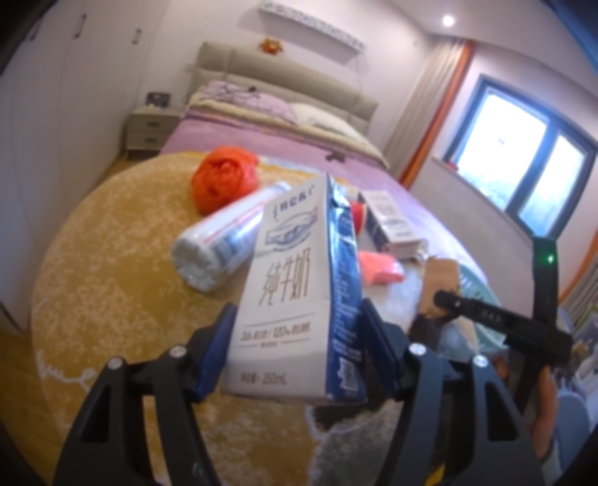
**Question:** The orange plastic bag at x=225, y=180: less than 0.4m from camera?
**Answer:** yes

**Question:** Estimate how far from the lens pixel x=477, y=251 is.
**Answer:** 1.63m

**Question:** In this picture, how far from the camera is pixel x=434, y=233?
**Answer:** 1.19m

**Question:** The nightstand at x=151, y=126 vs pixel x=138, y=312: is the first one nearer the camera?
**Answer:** no

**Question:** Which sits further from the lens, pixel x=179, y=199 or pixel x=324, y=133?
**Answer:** pixel x=324, y=133

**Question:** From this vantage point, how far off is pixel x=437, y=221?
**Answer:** 1.42m

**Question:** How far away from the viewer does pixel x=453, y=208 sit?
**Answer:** 1.87m

